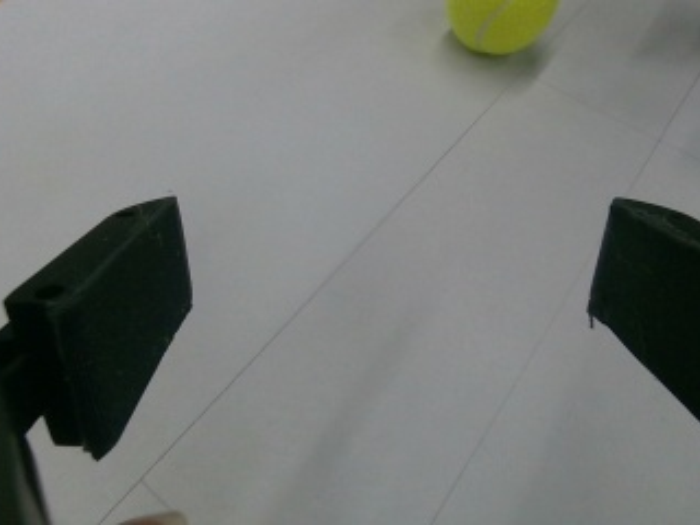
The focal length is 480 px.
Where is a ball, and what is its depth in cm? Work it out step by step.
Pixel: (502, 22)
Edges: (451, 27), (545, 27)
Size in the image = 545 - 451 = 94 px
Actual size ~ 5.5 cm
Distance = focal length * actual size / size in the image = 480 * 5.5 / 94 = 28.1 cm
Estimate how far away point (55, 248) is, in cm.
21.2
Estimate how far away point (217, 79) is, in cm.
28.1
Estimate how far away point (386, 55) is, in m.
0.30
